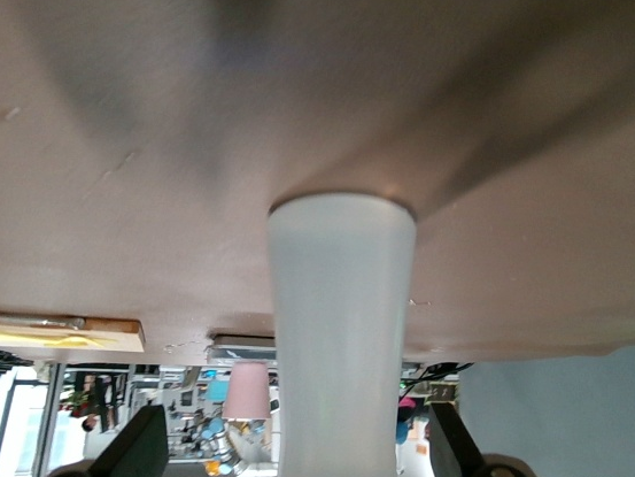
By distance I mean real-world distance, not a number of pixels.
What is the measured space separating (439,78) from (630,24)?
1.62 inches

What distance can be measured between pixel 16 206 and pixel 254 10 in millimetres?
169

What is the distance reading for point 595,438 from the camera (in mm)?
1393

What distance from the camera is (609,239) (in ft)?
0.737

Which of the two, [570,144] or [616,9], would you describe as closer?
[616,9]

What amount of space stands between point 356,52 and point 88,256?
9.53 inches

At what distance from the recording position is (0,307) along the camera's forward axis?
1.632 ft

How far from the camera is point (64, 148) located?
15.3 cm

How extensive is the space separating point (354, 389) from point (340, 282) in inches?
1.59

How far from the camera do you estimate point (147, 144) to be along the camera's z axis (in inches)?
5.83

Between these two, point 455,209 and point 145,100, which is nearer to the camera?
point 145,100

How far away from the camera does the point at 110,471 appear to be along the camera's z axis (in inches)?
4.45

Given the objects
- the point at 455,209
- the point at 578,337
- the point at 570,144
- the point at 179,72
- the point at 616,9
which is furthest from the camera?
the point at 578,337

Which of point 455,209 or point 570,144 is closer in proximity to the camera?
point 570,144

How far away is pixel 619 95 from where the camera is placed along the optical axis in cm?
11.6

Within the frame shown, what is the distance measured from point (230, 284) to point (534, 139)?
264 mm

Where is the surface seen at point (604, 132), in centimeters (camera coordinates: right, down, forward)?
(8.7, -3.2, 13.2)

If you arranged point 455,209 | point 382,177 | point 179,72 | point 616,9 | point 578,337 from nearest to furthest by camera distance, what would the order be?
1. point 616,9
2. point 179,72
3. point 382,177
4. point 455,209
5. point 578,337

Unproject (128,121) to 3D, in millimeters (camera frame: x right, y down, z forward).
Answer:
(-57, -35, 136)

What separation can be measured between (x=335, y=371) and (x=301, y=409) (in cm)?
2.0

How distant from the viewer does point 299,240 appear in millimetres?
182

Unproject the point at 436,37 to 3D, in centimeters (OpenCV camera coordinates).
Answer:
(2.7, -4.5, 9.9)

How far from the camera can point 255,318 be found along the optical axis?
535 millimetres
